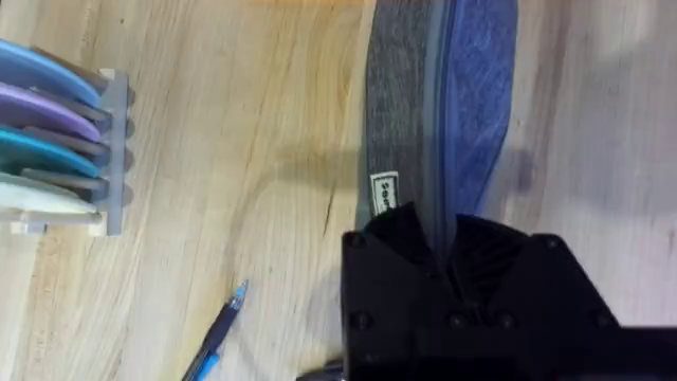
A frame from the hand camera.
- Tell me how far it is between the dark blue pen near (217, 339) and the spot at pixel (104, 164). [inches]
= 6.0
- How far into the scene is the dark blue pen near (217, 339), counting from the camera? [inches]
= 10.6
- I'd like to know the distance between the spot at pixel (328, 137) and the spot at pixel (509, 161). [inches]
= 4.8
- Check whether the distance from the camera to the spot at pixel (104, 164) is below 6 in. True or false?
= false
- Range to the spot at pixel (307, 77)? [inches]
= 11.0
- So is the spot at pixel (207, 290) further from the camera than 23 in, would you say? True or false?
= false
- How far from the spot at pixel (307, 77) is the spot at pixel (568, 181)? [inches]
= 7.4
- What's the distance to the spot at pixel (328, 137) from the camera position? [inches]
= 10.8
